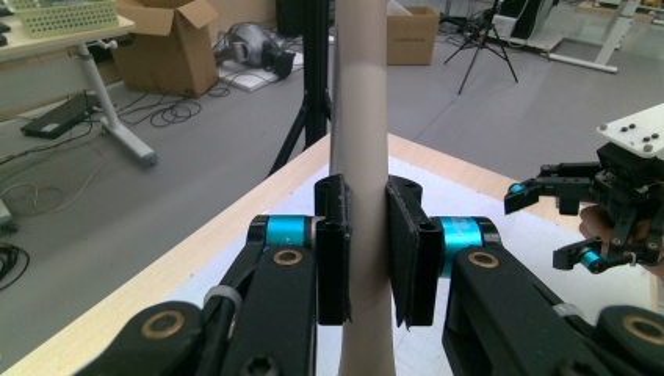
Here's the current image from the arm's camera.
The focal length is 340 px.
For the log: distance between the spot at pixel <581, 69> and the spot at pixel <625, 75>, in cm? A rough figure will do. 31 cm
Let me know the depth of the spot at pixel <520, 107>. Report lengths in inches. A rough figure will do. 88 in
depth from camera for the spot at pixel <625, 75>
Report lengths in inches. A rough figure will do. 106 in
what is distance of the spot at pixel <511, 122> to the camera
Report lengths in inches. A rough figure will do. 81 in
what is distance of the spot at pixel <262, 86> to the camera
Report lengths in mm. 2292 mm
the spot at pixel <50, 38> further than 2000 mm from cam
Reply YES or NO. NO
